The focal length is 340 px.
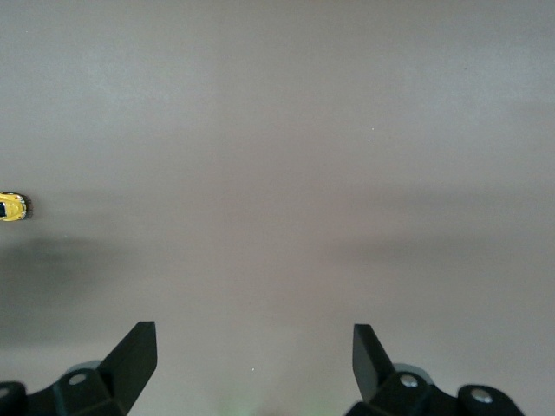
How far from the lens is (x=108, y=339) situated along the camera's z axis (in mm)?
631

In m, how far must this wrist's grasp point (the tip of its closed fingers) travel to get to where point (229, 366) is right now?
0.545

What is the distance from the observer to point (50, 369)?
2.123 ft

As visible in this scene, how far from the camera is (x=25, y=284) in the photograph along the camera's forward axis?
1.985ft

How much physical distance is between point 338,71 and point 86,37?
15.37 inches

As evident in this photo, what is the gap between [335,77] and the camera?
0.520 m

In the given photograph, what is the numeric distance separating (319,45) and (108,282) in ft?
1.770

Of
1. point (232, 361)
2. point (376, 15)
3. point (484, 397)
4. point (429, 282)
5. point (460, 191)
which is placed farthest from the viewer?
point (232, 361)

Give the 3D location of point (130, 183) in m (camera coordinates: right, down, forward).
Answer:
(-0.250, -0.044, 0.560)

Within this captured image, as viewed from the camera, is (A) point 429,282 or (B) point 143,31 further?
(A) point 429,282

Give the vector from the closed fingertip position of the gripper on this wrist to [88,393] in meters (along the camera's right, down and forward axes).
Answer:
(-0.047, -0.004, -0.063)

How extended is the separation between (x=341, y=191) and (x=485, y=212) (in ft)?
0.824

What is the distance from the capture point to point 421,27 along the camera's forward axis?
0.502 meters

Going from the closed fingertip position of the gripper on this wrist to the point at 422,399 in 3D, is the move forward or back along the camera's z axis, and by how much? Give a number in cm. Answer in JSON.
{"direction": "back", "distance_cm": 6.7}

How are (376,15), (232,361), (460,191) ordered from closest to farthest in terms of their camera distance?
(376,15), (460,191), (232,361)

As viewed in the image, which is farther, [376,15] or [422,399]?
[376,15]

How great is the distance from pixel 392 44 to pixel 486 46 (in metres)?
0.143

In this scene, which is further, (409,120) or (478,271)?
(478,271)

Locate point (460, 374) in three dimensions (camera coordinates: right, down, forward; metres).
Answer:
(0.351, 0.321, 0.644)

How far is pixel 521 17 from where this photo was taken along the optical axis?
1.635ft

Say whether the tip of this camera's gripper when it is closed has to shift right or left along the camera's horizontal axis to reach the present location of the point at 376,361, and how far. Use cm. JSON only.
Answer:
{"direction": "right", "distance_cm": 4.5}

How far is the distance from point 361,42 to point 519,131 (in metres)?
0.295

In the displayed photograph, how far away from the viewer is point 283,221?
0.575 m

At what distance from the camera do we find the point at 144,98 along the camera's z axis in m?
0.528

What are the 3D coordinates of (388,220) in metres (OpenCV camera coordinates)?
(0.186, 0.019, 0.574)

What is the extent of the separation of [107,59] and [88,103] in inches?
3.01

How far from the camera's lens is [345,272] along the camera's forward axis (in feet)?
1.959
